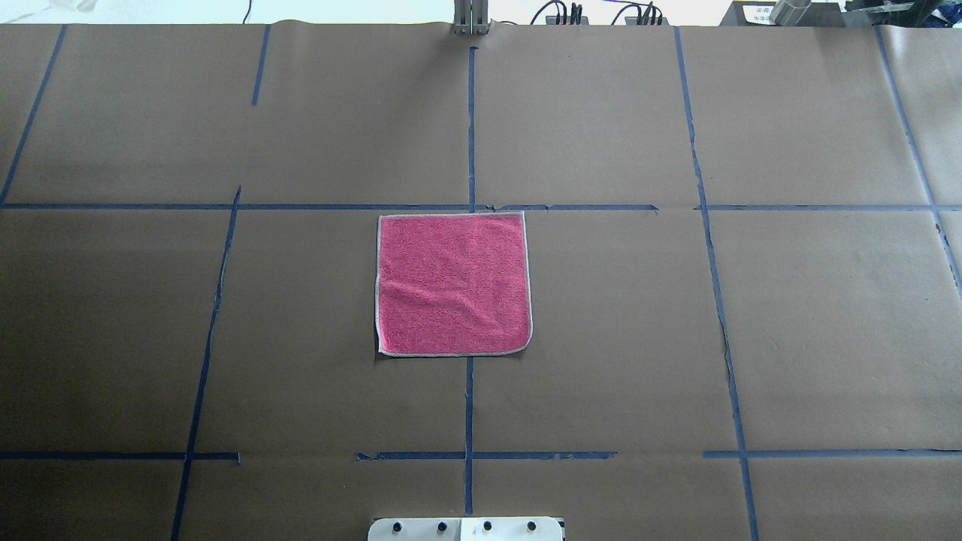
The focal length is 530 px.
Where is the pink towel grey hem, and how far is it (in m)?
(448, 285), 0.846 m
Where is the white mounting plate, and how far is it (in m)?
(512, 529), 0.710 m
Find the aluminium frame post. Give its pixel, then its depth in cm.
(470, 17), 99.0 cm
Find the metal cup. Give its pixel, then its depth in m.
(785, 13), 1.075 m
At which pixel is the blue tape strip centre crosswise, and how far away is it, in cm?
(214, 207), 89.5 cm
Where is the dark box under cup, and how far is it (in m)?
(775, 13), 1.087 m
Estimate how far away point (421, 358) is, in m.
0.802
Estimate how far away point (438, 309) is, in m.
0.827
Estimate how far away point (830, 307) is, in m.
0.840
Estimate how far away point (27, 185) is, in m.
0.898
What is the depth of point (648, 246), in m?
0.874
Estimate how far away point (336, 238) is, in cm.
88.1
